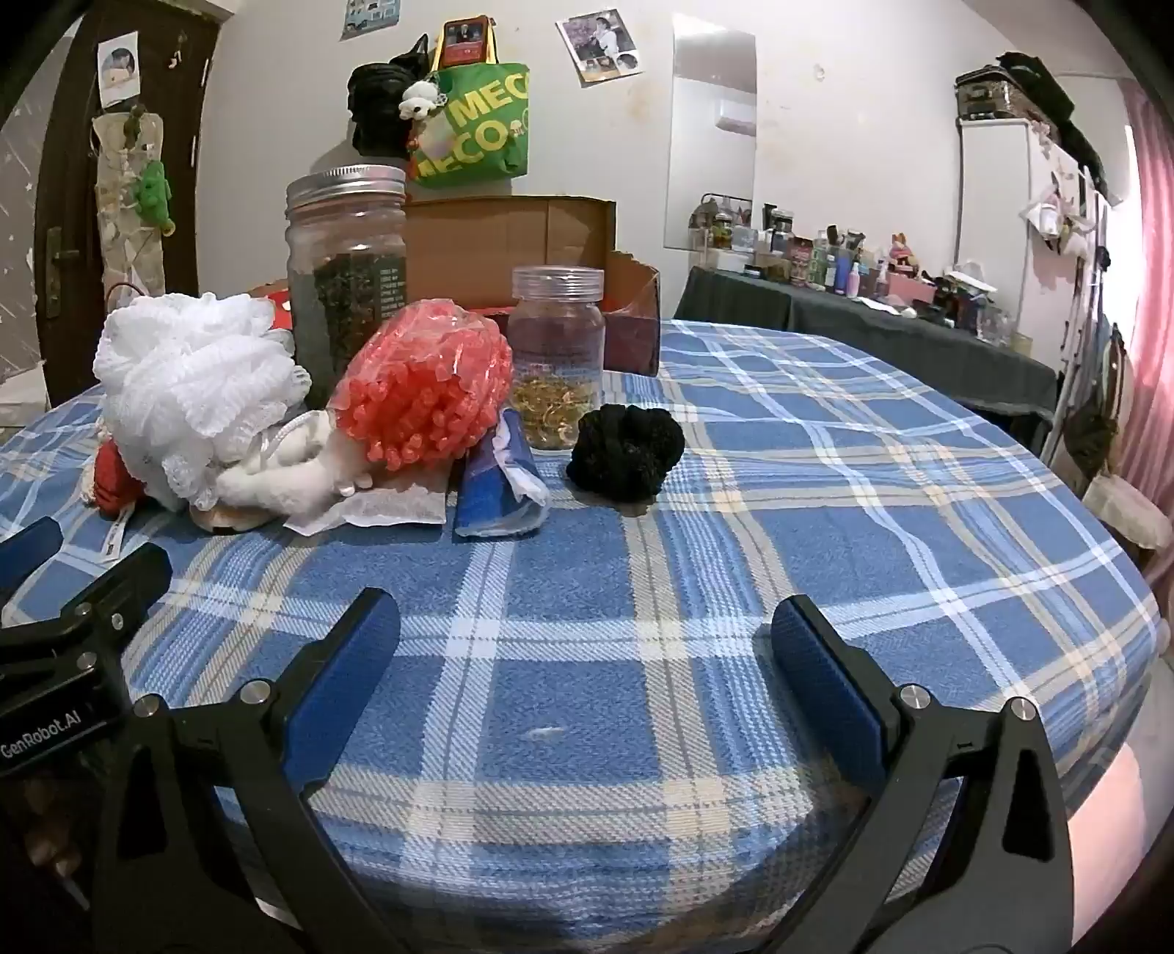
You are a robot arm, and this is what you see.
estimated width of the black scrunchie at pixel <625, 455> (millimeters) = 36
the tall jar at pixel <348, 253> depth (millimeters) = 152
the blue-white cloth at pixel <580, 753> depth from viewpoint (millimeters) = 77
